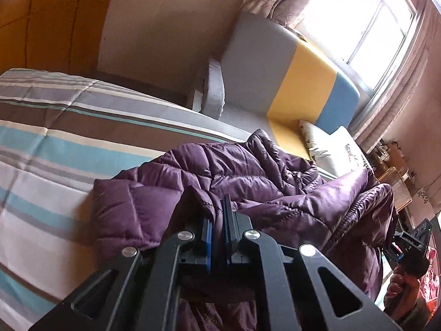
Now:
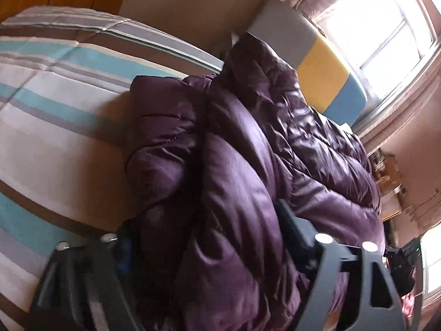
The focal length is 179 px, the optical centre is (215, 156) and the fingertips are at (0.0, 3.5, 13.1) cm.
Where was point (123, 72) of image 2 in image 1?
[88, 164]
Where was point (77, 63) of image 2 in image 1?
[48, 159]
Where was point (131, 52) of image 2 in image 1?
[94, 133]
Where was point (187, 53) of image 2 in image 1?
[150, 116]
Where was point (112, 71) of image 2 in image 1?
[78, 166]
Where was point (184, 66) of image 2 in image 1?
[145, 138]
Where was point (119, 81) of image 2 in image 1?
[85, 177]
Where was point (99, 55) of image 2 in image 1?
[65, 145]
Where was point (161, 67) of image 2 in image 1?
[121, 147]
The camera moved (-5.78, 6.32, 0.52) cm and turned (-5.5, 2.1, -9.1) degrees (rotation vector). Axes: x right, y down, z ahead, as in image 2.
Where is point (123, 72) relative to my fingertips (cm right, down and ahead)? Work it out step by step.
In image 1: (88, 164)
Lens distortion: too large to triangulate
Estimated depth ≈ 16.8 cm
Right of the camera ≈ -10.4 cm
Down from the camera ≈ -9.6 cm
From the fingertips = (right, down, depth) - fingertips = (-10.4, -9.6, 16.8) - (0.0, 3.5, 13.1) = (-10.4, -13.1, 3.7) cm
Between the fingers? no
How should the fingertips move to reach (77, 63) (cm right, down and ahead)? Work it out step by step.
In image 1: (48, 159)
Lens distortion: too large to triangulate
Estimated depth ≈ 14.0 cm
Right of the camera ≈ -16.1 cm
Down from the camera ≈ -10.9 cm
From the fingertips = (right, down, depth) - fingertips = (-16.1, -10.9, 14.0) - (0.0, 3.5, 13.1) = (-16.1, -14.4, 0.9) cm
Between the fingers? no
